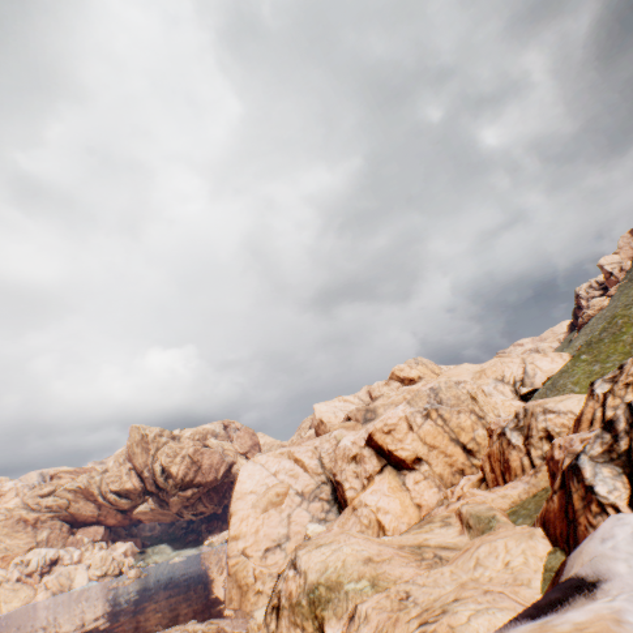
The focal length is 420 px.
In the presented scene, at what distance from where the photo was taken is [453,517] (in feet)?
115

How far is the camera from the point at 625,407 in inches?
682

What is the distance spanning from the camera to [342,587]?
81.1 ft

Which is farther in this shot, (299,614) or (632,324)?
(632,324)

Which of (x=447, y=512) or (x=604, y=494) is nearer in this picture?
(x=604, y=494)

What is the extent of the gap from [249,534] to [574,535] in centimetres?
6012

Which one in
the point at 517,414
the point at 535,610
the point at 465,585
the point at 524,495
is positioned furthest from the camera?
the point at 517,414

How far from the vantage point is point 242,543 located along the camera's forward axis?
66.1 metres

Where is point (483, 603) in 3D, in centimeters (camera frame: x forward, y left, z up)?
(1474, -611, -1040)

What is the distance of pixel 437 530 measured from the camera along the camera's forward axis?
3355cm

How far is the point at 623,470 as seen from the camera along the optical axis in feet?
53.0

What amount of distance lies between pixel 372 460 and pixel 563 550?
4873 centimetres

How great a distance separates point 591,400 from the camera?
96.9 ft

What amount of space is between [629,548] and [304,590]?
26254mm

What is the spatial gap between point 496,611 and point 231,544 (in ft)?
197

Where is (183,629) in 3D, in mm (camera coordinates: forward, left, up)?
(47891, 14189, -34330)

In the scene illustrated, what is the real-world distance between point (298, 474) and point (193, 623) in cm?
2763

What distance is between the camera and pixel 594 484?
52.6ft

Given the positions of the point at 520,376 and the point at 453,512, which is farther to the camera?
the point at 520,376

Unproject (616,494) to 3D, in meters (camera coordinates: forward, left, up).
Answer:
(15.42, -11.83, -6.99)

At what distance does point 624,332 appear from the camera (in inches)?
2573

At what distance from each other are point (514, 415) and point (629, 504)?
34.5 metres

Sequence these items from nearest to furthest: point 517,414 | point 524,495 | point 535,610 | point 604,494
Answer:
point 535,610, point 604,494, point 524,495, point 517,414
